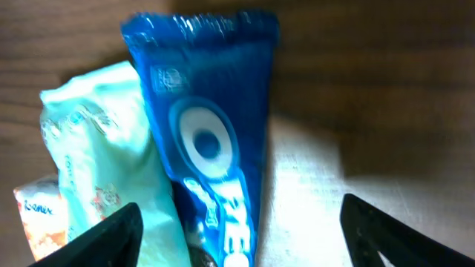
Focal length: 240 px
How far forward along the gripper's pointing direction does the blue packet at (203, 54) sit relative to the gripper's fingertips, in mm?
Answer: 16 mm along the approach axis.
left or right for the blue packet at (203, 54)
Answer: left
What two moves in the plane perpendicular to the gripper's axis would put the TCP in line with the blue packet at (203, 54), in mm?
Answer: Go 11 mm left and 61 mm up.
